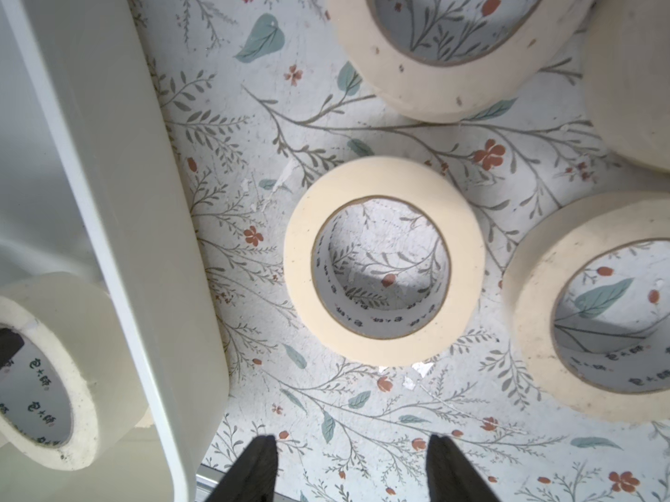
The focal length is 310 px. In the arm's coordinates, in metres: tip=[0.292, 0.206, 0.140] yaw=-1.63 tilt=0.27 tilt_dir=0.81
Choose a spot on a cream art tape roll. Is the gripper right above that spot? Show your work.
Cream art tape roll: pixel (646, 288)
Where the gripper would land: (397, 296)
Error right in the image ≈ 0.146 m
Error up in the image ≈ 0.016 m
Image right, in the arm's axes = (cos(yaw), sin(yaw)) = (cos(-1.63), sin(-1.63)) = (-0.059, -0.998)
Image up, in the arm's axes = (-sin(yaw), cos(yaw)) = (0.998, -0.059)
Move = error right * image right + error up * image up = 0.146 * (-0.059, -0.998) + 0.016 * (0.998, -0.059) = (0.007, -0.147) m
New position = tip + move = (0.292, 0.206) + (0.007, -0.147) = (0.299, 0.059) m
Distance to move = sqrt(0.007^2 + (-0.147)^2) = 0.147 m
Lined up (within 0.02 m)? 0.147 >= 0.02, so no
